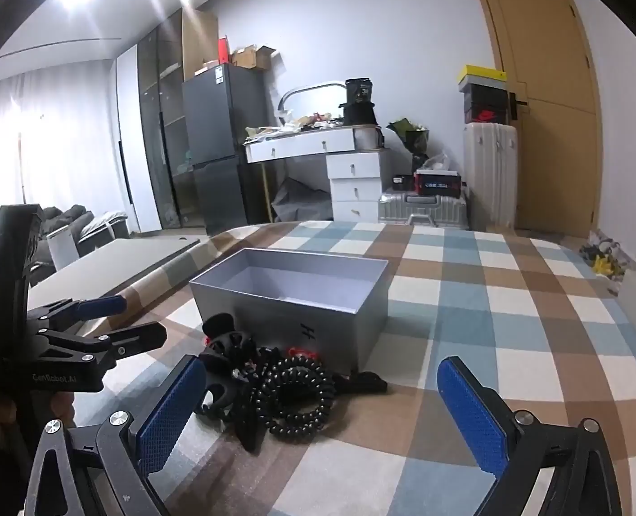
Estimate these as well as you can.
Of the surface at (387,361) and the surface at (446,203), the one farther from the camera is the surface at (446,203).
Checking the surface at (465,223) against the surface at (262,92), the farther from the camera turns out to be the surface at (262,92).
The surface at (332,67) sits 1.79 metres from the camera.
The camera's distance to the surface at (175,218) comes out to 2.57 metres.
